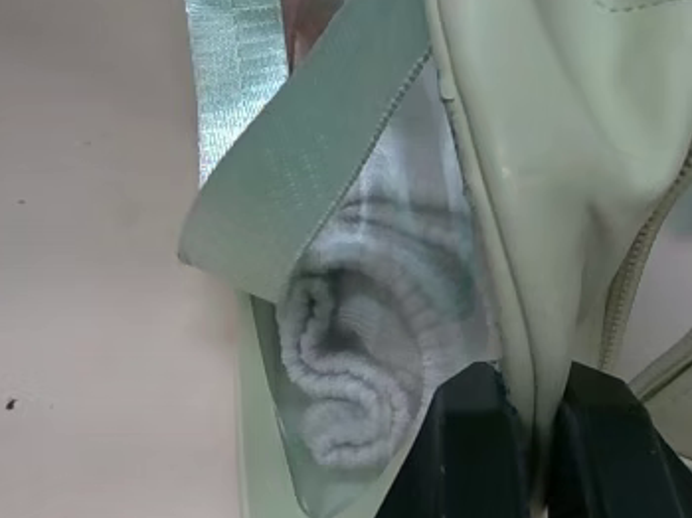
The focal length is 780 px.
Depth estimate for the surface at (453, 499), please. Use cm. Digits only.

6.5

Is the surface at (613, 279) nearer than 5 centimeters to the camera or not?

no

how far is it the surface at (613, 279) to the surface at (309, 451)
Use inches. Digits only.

3.9

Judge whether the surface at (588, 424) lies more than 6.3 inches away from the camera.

no

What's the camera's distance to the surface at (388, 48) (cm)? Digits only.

9.7

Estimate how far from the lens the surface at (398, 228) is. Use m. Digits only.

0.160

